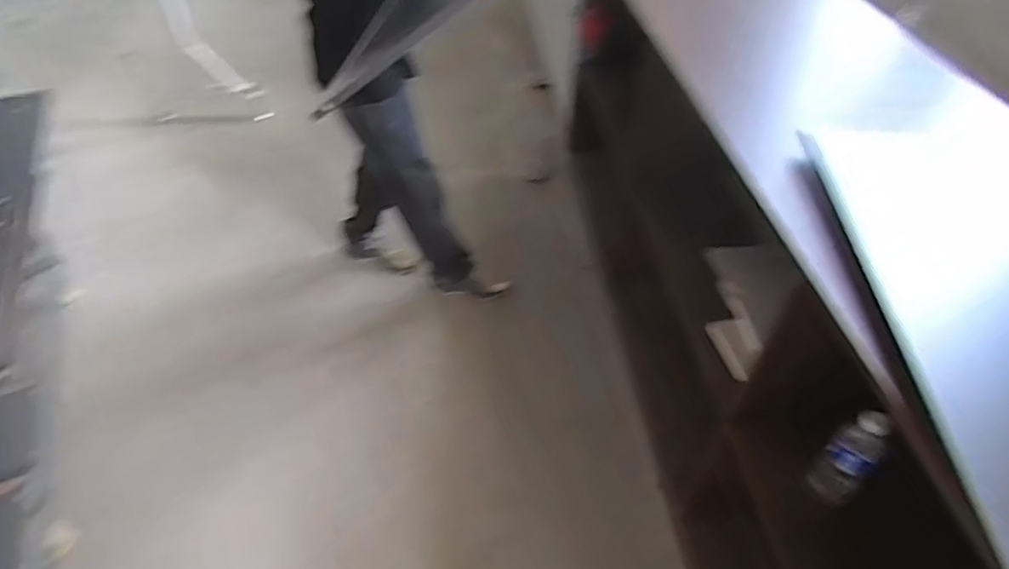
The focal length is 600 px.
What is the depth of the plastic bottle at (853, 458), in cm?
95.5
